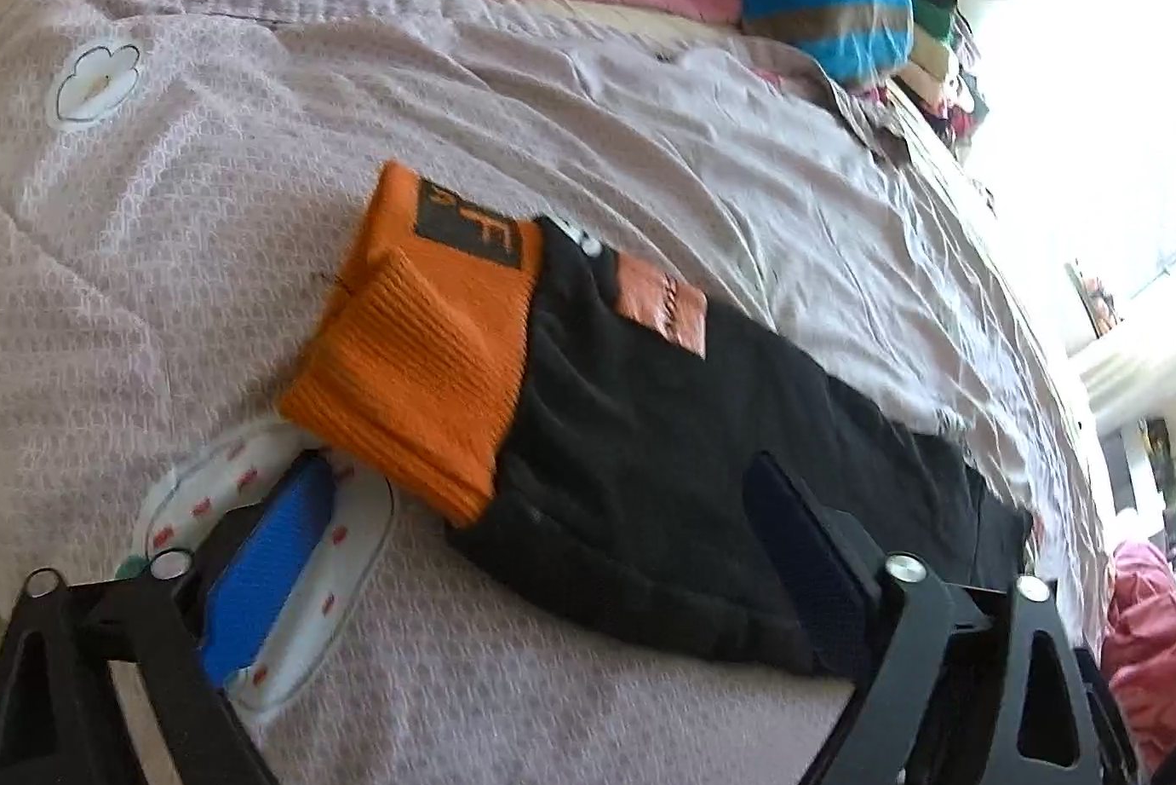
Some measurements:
depth to the orange cuff	11.0 cm
the orange cuff real width	5.0 cm
